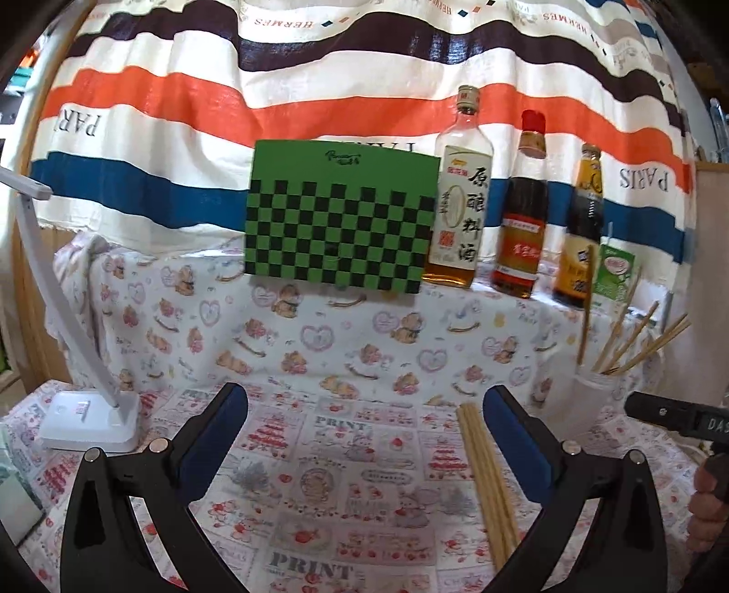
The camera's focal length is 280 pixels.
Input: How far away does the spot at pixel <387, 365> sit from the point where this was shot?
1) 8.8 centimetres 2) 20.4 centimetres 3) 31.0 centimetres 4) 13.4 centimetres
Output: 3)
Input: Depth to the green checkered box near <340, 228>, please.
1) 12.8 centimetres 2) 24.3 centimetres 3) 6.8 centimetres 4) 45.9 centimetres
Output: 2)
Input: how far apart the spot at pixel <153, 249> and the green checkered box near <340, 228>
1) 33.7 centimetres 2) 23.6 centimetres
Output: 2)
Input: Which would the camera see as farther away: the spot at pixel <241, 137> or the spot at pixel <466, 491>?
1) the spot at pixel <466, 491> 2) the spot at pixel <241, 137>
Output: 2)
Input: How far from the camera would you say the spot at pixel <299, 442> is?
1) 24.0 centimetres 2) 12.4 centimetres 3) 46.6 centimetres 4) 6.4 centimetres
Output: 1)
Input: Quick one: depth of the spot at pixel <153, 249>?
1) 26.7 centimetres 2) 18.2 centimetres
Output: 1)
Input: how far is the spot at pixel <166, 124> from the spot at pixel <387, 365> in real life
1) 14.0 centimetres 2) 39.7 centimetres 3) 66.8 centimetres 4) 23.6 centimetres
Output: 2)
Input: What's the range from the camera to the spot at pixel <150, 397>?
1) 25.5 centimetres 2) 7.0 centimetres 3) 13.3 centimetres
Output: 1)
